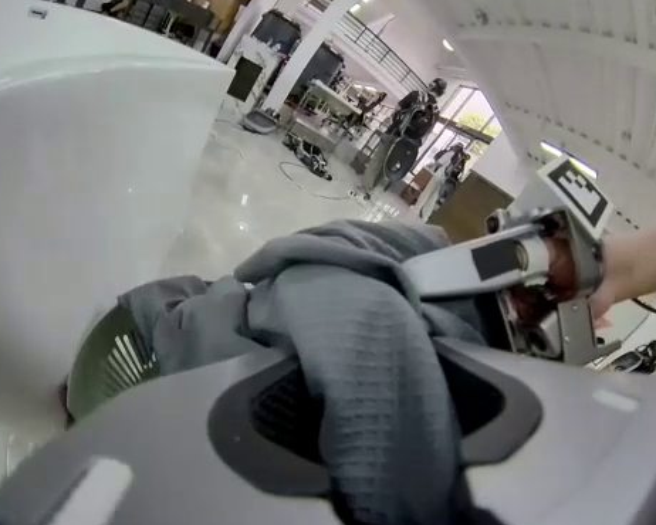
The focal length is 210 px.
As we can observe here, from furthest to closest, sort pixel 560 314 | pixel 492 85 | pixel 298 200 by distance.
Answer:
pixel 492 85, pixel 298 200, pixel 560 314

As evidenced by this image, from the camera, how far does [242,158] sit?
4.484ft

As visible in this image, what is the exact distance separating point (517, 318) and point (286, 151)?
7.401ft

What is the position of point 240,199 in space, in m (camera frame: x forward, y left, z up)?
(1.052, 0.453, 0.312)

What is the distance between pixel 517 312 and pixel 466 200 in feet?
2.241

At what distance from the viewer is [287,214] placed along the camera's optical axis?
1186mm

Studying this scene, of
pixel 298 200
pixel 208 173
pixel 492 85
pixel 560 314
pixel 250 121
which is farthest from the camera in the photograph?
pixel 492 85

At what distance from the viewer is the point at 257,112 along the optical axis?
6.553 ft

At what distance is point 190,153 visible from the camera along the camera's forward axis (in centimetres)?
47.5

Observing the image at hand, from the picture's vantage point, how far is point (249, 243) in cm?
88.4

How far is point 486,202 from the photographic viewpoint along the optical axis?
57.3 cm

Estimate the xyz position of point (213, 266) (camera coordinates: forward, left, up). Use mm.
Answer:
(718, 393, -18)

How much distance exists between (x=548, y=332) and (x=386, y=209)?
254.2 cm

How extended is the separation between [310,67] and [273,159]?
6.044 feet

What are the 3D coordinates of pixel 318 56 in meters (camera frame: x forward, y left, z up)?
(2.125, 0.251, 2.723)

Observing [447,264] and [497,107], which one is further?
[497,107]

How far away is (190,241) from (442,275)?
2.745ft

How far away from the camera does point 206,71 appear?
278 millimetres

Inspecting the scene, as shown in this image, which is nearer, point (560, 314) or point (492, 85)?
point (560, 314)

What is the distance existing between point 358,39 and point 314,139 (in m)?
6.747

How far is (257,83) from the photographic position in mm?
1788

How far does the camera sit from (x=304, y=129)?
2.425m

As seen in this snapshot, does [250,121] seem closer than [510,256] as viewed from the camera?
No
